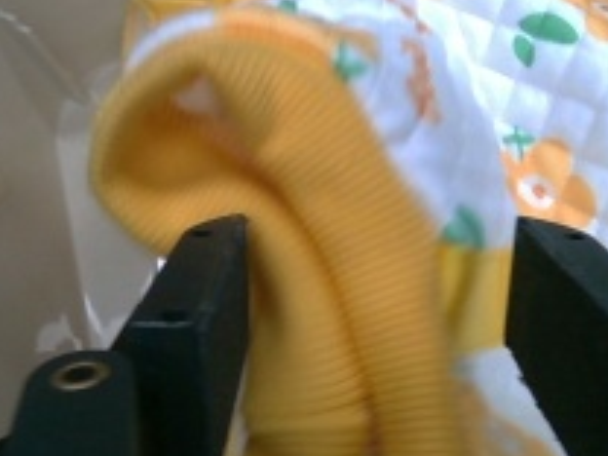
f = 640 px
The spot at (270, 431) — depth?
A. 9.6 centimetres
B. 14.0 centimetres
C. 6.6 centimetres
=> A
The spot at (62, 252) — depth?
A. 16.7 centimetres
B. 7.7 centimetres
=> A
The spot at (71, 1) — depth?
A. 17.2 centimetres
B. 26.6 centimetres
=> A
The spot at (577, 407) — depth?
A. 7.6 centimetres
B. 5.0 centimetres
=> A
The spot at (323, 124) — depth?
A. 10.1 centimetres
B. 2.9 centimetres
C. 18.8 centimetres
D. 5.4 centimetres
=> A
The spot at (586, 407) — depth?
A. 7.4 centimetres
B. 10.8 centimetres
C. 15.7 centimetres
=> A
